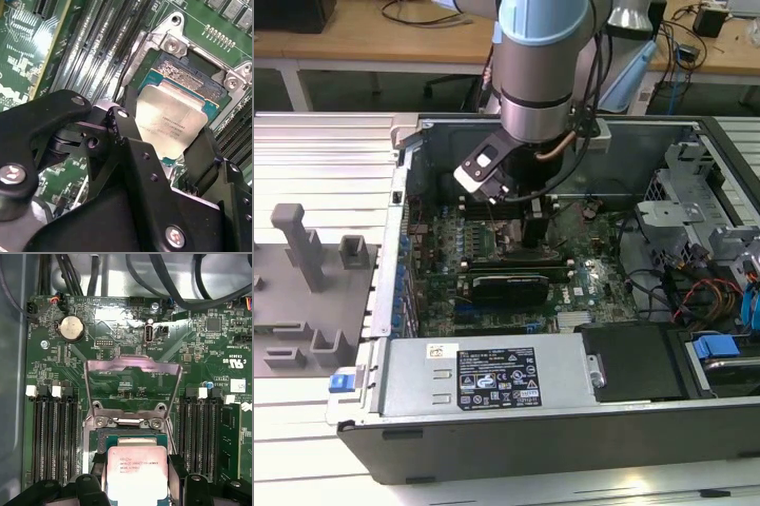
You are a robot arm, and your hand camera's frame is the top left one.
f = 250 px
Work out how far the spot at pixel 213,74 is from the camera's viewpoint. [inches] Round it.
6 in
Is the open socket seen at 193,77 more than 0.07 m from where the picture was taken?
Yep
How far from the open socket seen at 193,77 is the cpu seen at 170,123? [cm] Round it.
4 cm
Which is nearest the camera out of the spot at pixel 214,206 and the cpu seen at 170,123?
The spot at pixel 214,206
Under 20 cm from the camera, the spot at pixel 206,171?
Yep
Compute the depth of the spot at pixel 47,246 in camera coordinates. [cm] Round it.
5 cm
